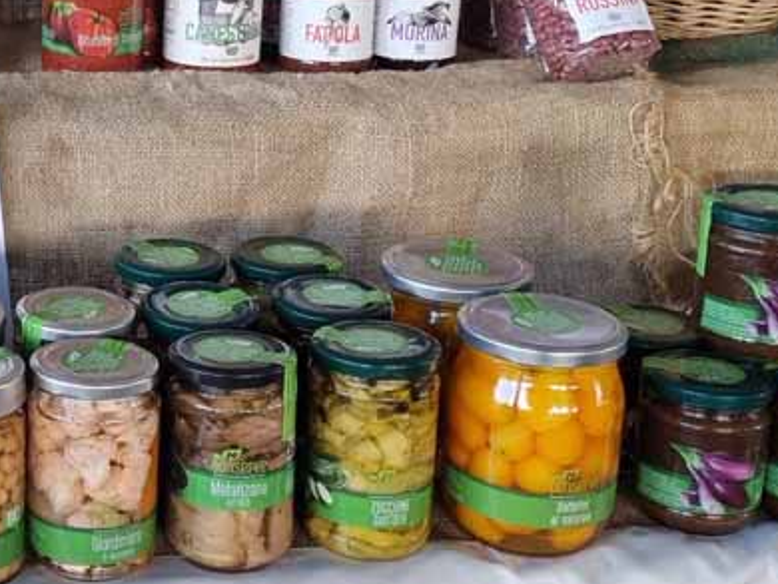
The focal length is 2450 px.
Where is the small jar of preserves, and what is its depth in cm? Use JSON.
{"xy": [533, 423], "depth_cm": 134.6}
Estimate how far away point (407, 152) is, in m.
1.56
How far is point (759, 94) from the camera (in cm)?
162.3
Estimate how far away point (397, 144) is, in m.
1.56
